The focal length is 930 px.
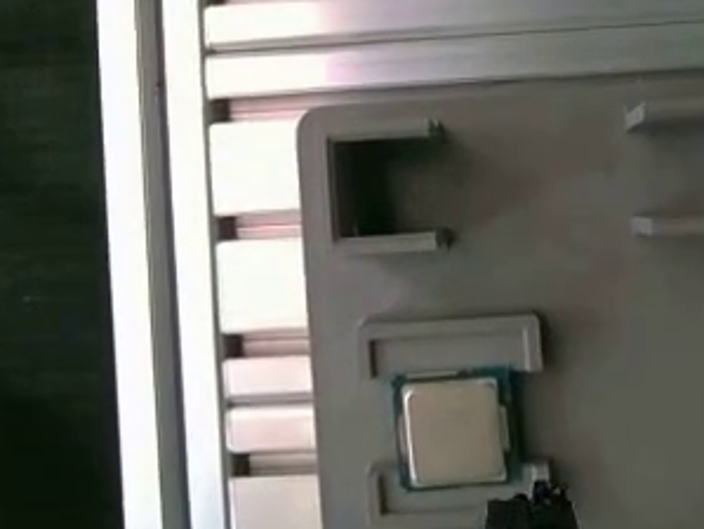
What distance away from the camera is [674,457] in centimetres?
29.7

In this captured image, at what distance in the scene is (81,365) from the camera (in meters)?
1.254

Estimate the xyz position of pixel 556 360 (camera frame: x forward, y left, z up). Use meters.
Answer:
(0.301, -0.067, -0.031)

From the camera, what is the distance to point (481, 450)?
0.963 feet

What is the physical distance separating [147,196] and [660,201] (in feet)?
0.564

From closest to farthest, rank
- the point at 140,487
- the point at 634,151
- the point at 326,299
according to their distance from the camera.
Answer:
the point at 634,151 → the point at 326,299 → the point at 140,487

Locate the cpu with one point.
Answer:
(455, 431)

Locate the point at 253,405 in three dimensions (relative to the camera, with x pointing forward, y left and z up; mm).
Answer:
(328, 32, -47)

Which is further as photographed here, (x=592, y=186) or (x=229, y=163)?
(x=229, y=163)

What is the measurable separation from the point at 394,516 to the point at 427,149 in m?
0.117

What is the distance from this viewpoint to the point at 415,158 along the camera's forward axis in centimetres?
30.4

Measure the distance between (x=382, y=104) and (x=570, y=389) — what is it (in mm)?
112

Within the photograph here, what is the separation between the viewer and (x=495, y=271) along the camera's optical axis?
0.990ft

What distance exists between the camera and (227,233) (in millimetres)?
327

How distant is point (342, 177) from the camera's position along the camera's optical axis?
0.914 feet

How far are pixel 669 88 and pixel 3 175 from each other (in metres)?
1.116

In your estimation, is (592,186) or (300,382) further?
(300,382)

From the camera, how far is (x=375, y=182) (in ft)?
1.005
